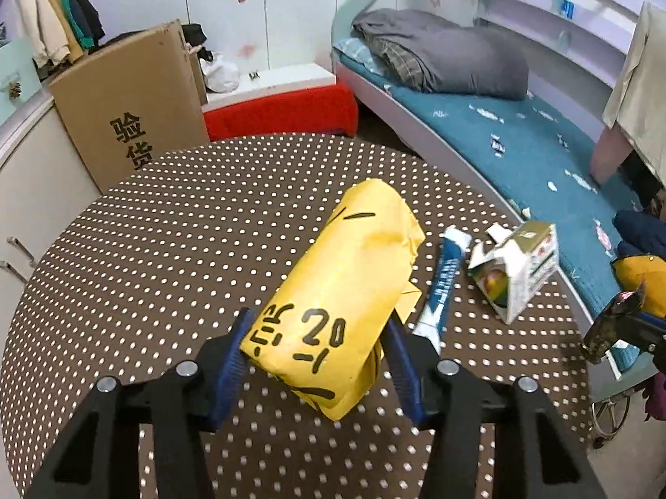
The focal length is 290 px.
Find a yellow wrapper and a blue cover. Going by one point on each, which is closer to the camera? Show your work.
Yellow wrapper: at (316, 333), depth ≈ 8.7 cm
Blue cover: at (532, 131), depth ≈ 92.7 cm
Comparison: 8.7 < 92.7
Closer to the camera: yellow wrapper
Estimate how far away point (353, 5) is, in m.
1.173
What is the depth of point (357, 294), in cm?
9.7
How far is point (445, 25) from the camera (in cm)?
109.8
